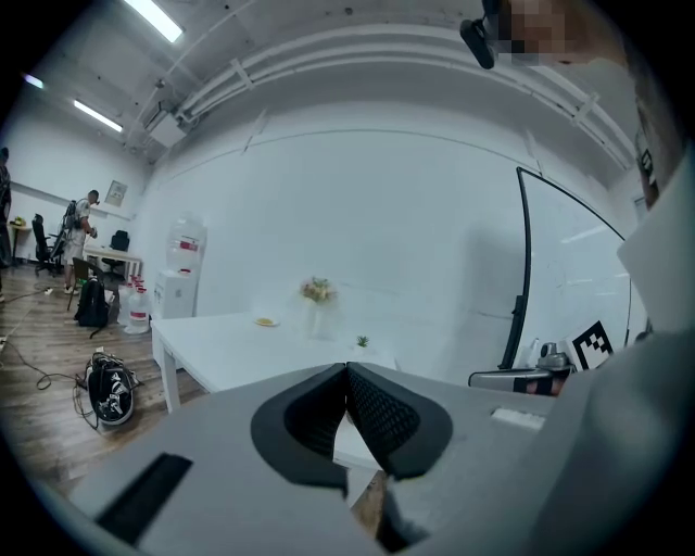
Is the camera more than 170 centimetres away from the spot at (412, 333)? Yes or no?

no

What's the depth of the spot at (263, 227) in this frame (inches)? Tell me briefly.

The distance from the camera to the spot at (263, 227) is 40.0 inches.

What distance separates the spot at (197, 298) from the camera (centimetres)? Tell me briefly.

The spot at (197, 298) is at a depth of 112.3 centimetres.

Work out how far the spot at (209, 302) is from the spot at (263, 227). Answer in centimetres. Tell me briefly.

Taking depth into account, the spot at (209, 302) and the spot at (263, 227) are 75.9 centimetres apart.

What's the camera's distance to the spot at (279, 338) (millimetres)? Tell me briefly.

Relative to the camera, the spot at (279, 338) sits at a depth of 710 millimetres.

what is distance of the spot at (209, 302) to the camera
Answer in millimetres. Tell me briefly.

The spot at (209, 302) is at a depth of 1082 millimetres.

